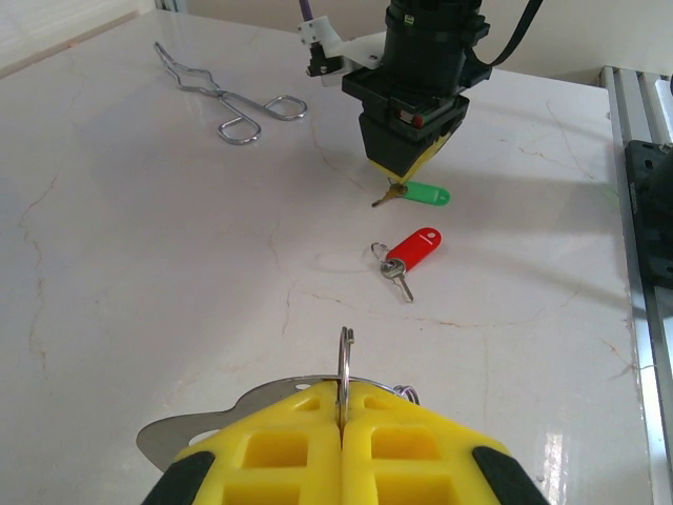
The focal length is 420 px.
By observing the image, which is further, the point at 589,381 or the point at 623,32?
the point at 623,32

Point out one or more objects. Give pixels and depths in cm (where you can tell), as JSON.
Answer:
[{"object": "flat metal tag", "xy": [178, 436], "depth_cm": 21.9}, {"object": "bench", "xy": [159, 263], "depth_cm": 30.7}, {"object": "keyring", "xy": [344, 354]}, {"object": "red key", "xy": [413, 249], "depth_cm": 30.9}, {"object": "green key", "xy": [427, 194], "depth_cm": 35.7}]

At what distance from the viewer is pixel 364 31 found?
65.3 cm

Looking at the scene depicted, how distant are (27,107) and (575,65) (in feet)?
2.30

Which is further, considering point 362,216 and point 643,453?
point 362,216

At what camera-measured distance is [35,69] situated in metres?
0.52

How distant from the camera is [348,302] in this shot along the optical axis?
28.7 centimetres

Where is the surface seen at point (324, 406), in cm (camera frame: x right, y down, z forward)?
(-0.2, 3.0, 8.0)

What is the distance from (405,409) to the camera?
3.04 inches

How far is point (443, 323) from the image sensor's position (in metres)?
0.28

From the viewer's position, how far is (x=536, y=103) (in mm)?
485

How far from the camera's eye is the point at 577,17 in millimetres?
540

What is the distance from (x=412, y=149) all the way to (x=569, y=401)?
0.19 metres

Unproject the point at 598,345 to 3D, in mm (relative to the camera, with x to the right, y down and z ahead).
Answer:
(171, 61, 267)

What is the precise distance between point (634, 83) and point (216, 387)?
2.029 feet

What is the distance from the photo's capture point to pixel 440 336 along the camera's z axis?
0.885 feet

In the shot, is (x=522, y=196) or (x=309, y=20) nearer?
(x=309, y=20)

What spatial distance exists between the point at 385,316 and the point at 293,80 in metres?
0.36
